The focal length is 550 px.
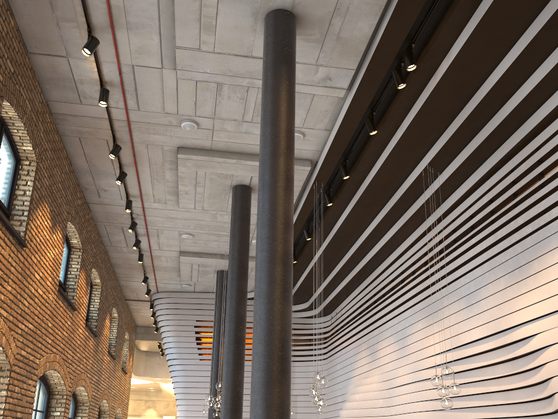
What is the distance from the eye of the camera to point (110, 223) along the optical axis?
12.7 metres

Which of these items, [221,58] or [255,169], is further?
[255,169]

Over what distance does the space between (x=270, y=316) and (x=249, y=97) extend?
4148 mm

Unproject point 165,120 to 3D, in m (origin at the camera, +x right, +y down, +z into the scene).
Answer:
(-1.80, -1.38, 8.80)

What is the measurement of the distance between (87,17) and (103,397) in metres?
11.8

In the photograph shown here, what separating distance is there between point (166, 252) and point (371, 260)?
17.9 ft

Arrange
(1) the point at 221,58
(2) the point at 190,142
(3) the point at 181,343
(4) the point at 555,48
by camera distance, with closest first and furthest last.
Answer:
(4) the point at 555,48, (1) the point at 221,58, (2) the point at 190,142, (3) the point at 181,343

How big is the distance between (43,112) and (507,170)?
6752 millimetres

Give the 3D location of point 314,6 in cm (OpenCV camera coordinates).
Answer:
(39, -225, 644)

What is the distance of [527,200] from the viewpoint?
7.13 meters

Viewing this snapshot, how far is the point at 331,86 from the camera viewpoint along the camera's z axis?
7.73 m

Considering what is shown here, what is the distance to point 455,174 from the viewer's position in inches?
341

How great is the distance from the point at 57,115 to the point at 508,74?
21.3ft

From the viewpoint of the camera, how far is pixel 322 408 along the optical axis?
8.70 m

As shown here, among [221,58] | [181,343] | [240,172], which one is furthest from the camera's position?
[181,343]

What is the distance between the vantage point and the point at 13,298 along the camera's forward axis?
7193 millimetres

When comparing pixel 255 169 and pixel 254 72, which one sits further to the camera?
pixel 255 169

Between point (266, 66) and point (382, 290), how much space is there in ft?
24.9

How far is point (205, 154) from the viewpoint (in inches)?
376

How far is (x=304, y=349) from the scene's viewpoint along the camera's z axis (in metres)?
17.3

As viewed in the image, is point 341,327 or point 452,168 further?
point 341,327

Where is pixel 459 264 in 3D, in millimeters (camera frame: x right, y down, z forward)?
(2872, 874, 8741)

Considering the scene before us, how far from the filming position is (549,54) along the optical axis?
647 centimetres
